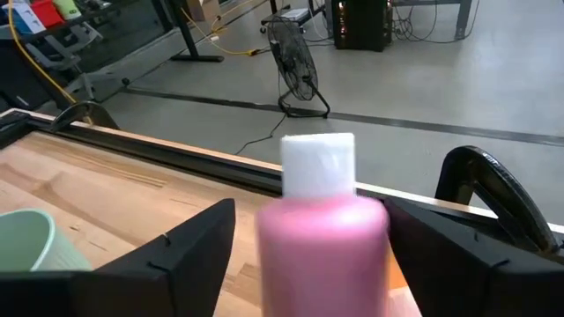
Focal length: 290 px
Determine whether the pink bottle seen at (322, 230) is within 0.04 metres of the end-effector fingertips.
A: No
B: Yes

B: Yes

